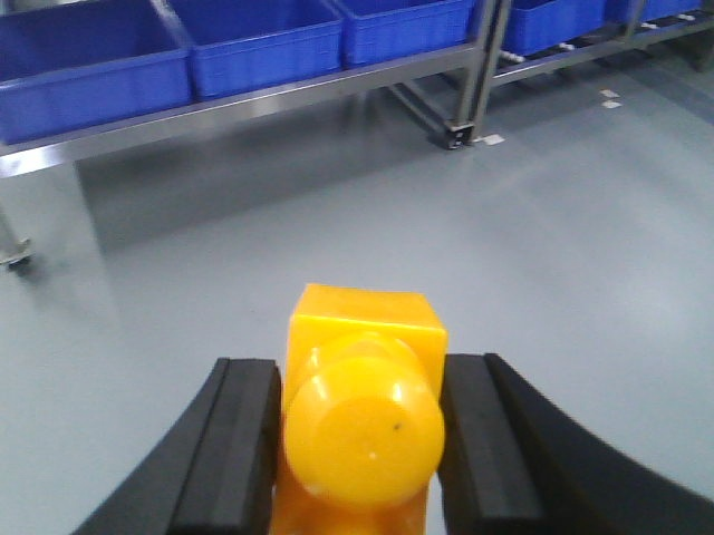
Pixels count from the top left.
How far away does the point at (444,96) sit from the point where this was shot in centimeters? Round it. Spell it out.
Answer:
two hundred twenty-six centimetres
depth from camera for the point at (446,113)
(in centimeters) Round it. Spell it out.
Answer:
two hundred seventeen centimetres
What is the depth value of the point at (258,309) in centimeters? Round it. Spell it out.
Answer:
one hundred forty-six centimetres
